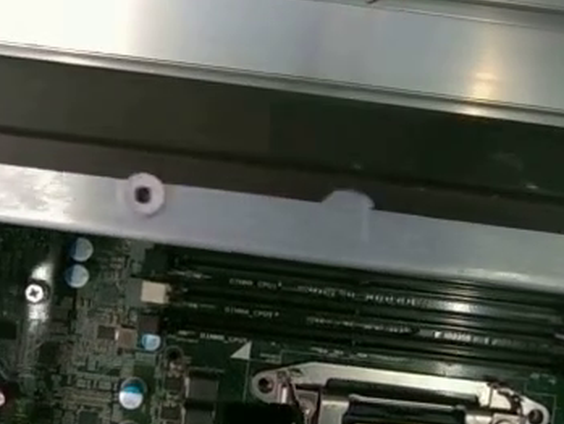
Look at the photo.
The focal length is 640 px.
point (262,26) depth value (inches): 9.7
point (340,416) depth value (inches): 8.6
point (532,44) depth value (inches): 10.2
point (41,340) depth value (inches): 8.4
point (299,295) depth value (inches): 8.7
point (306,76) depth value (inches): 9.8
